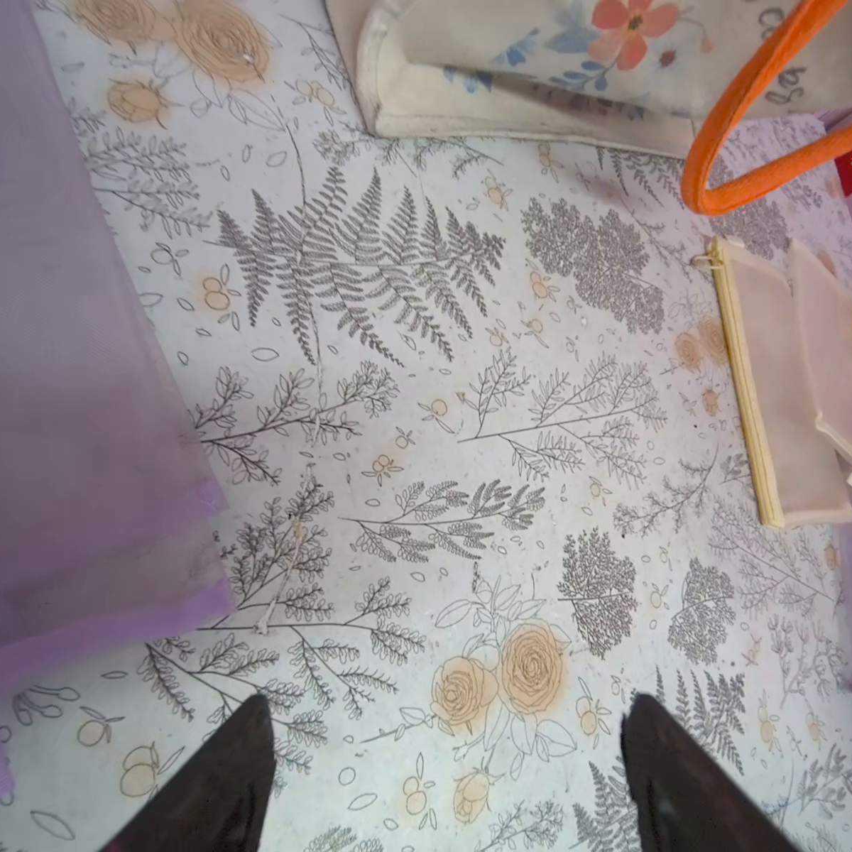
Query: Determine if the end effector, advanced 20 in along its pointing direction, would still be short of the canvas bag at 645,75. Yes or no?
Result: no
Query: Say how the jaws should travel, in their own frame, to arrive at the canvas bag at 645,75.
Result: Move the gripper 10.1 cm to the right, 13.7 cm up and 24.8 cm forward.
